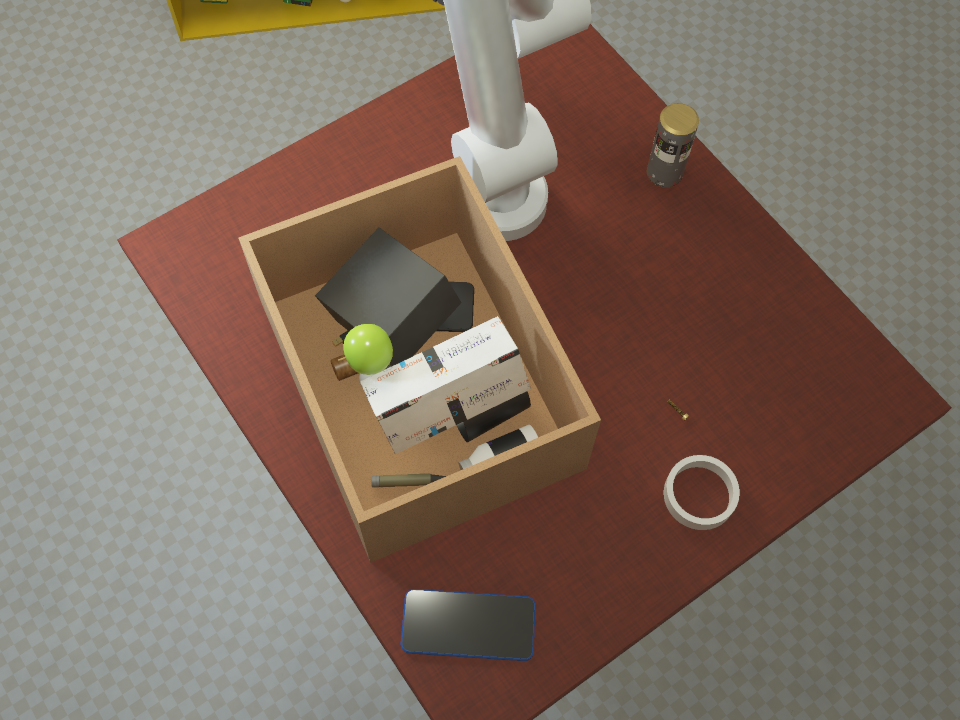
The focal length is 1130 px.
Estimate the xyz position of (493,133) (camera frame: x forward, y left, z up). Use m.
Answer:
(1.443, -0.017, 0.289)

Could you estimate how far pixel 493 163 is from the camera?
57.33 inches

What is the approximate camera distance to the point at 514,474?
1339 millimetres

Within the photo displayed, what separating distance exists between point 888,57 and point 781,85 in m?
0.276

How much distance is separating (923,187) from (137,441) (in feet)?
5.822

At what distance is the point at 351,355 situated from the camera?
1.341 metres

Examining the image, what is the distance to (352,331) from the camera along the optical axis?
1350mm

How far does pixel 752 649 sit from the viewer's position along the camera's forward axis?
208.2cm

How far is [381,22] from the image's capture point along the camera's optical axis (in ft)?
8.834

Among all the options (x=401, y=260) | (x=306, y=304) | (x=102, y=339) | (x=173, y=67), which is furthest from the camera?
(x=173, y=67)

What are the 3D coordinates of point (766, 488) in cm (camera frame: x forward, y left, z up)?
(144.6, -36.7, -16.5)

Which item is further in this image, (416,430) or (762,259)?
(762,259)

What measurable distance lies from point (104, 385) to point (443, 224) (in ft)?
3.429

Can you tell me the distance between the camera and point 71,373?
2.300m

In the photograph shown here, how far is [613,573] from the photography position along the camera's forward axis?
1398 mm

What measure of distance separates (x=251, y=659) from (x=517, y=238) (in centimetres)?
98.0

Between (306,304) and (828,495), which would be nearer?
(828,495)
